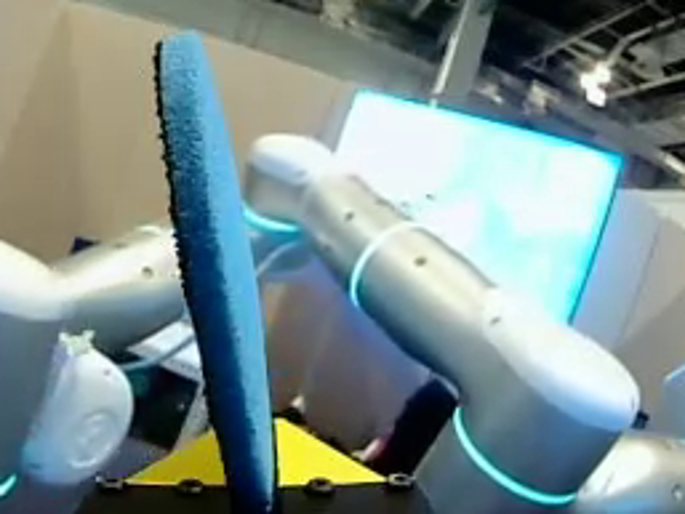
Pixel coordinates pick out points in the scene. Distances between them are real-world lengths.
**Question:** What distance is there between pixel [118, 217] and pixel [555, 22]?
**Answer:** 5.87m

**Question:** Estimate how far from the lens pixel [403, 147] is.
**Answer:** 2.01m

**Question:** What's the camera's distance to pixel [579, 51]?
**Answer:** 6.64m

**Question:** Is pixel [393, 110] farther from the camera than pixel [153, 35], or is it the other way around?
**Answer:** pixel [153, 35]

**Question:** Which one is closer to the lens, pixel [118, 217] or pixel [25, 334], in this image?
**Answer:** pixel [25, 334]

